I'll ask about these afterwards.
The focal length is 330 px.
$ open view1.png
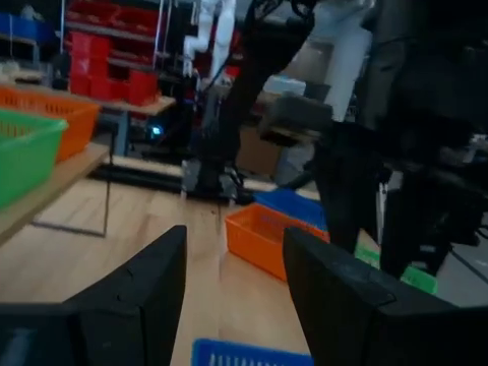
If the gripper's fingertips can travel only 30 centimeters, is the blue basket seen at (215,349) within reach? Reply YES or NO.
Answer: YES
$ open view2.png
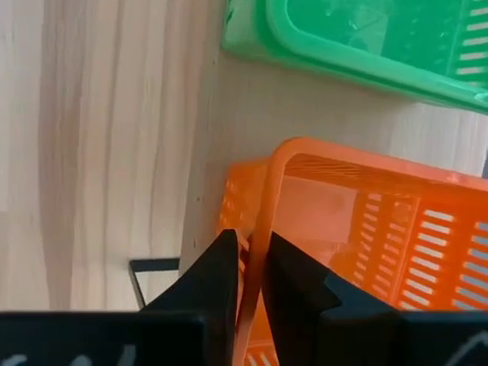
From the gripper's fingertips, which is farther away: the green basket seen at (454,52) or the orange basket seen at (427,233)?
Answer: The green basket
